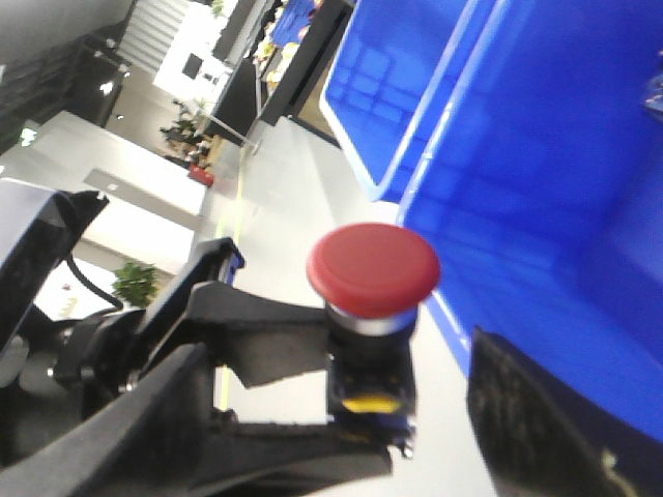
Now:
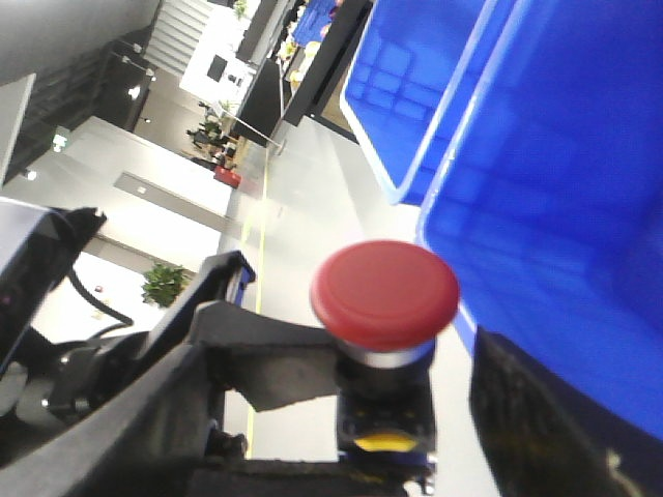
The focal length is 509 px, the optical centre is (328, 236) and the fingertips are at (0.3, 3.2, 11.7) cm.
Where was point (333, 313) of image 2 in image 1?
[327, 284]
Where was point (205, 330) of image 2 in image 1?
[202, 308]
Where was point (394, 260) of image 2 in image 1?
[381, 238]
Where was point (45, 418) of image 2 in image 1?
[48, 387]
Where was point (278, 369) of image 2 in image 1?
[269, 345]
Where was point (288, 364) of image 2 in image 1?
[279, 340]
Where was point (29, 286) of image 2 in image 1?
[37, 263]
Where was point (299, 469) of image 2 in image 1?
[293, 431]
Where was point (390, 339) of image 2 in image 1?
[378, 307]
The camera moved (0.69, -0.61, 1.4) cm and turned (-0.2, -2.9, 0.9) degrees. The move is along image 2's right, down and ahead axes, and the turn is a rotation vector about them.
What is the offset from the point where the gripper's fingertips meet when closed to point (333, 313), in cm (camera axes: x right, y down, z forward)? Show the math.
Same point in image 1: (327, 284)
Lens distortion: small
With the camera's turn undone = (327, 284) rotated by (0.2, 2.9, -0.9) degrees = (354, 282)
Disparity in y = 282 - 313 = -31 px
Pixels from centre = 282 - 236 = 46 px
Depth = (focal length * move down - pixels from centre * move ahead) / disparity = (509 * (-0.61) - 46 * 1.4) / (-31) = (-310.49 - 64.4) / (-31) = -374.89 / (-31) = 12.1 cm
Right of the camera = (x - centre x) * depth / focal length = (333 - 328) * 12.1 / 509 = 0.1 cm
Down from the camera = (y - centre y) * depth / focal length = (313 - 236) * 12.1 / 509 = 1.8 cm
From the fingertips = (right, down, depth) - fingertips = (0.1, 1.8, 12.1) - (0.3, 3.2, 11.7) = (-0.2, -1.4, 0.4) cm
Is that point where the fingertips would close? maybe
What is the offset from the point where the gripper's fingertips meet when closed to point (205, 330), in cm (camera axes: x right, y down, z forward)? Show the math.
Same point in image 1: (202, 308)
Lens distortion: small
With the camera's turn undone = (202, 308) rotated by (0.2, 2.9, -0.9) degrees = (230, 307)
Disparity in x = 230 - 205 = 25 px
Pixels from centre = 230 - 328 = -98 px
Depth = (focal length * move right - pixels from centre * move ahead) / disparity = (509 * 0.69 - (-98) * 1.4) / 25 = (351.21 - (-137.2)) / 25 = 488.41 / 25 = 19.5 cm
Right of the camera = (x - centre x) * depth / focal length = (205 - 328) * 19.5 / 509 = -4.7 cm
Down from the camera = (y - centre y) * depth / focal length = (330 - 236) * 19.5 / 509 = 3.6 cm
From the fingertips = (right, down, depth) - fingertips = (-4.7, 3.6, 19.5) - (0.3, 3.2, 11.7) = (-5.0, 0.4, 7.8) cm
Is that point where the fingertips would close? no
